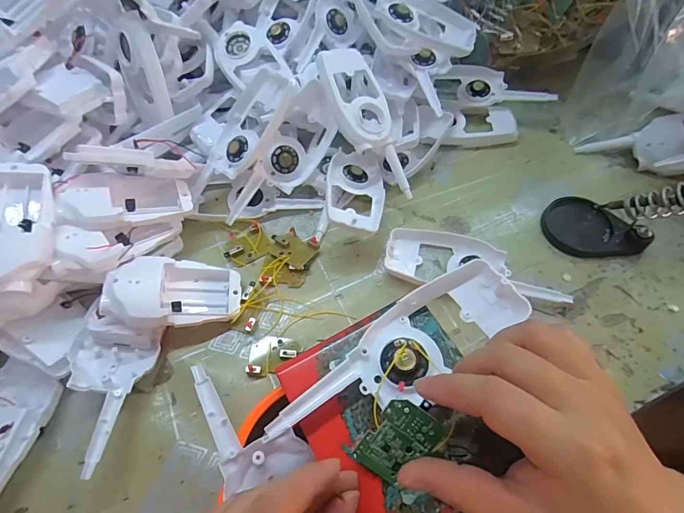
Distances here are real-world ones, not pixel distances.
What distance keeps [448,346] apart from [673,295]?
0.855 feet

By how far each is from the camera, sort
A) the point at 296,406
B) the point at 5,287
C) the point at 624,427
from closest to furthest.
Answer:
the point at 624,427 < the point at 296,406 < the point at 5,287

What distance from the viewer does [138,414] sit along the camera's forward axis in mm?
321

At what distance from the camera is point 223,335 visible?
35.3 cm

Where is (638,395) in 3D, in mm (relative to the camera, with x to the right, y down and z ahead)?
(240, 112, 317)

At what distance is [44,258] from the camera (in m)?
0.304

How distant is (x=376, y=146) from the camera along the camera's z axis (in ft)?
1.304

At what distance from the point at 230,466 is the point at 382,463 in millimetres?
90

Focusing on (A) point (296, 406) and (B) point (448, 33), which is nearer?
(A) point (296, 406)

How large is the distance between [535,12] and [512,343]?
40.7 centimetres

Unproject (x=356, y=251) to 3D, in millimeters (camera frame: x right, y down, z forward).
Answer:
(15, -6, 395)

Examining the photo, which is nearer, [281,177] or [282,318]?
[282,318]

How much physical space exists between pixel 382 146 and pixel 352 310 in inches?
6.62

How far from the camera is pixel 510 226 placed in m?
0.404

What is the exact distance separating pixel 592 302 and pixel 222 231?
36.3 cm

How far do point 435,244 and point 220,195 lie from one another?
9.28 inches

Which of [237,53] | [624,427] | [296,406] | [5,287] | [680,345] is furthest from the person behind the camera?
[237,53]

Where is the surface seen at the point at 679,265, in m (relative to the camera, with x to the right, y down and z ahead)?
(0.322, 0.009, 0.375)

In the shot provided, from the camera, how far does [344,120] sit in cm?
38.0

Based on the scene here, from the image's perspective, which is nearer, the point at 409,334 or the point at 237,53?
the point at 409,334

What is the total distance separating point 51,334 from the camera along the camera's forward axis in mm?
327

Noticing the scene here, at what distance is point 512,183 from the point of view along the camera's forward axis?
0.437 meters

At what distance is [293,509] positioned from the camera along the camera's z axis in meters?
0.167
